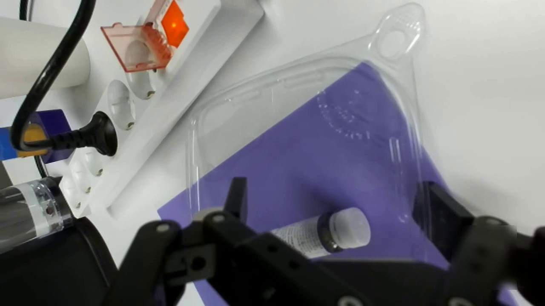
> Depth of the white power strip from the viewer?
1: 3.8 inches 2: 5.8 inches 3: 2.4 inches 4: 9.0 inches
4
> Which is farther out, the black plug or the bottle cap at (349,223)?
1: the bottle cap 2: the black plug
2
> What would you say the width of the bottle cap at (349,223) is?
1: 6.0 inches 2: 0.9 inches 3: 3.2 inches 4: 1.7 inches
2
